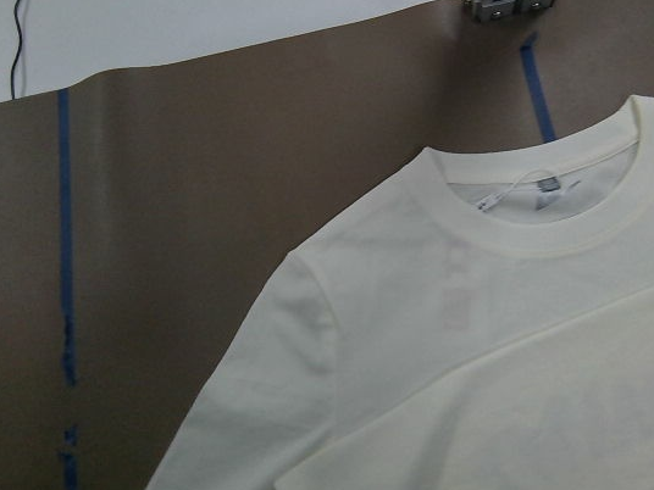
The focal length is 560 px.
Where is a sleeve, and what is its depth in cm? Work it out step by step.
Pixel: (261, 412)
Edges: (215, 372), (326, 438)
Apparent size = sqrt((326 - 215)^2 + (438 - 372)^2) = 129 px
Physical size: about 9.5 cm
Depth = focal length * physical size / apparent size = 560 * 9.5 / 129 = 41.2 cm
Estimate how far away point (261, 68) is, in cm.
48.7
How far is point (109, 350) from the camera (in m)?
0.431
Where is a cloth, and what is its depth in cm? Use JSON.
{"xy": [421, 284], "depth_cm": 42.1}
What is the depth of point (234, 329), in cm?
42.6
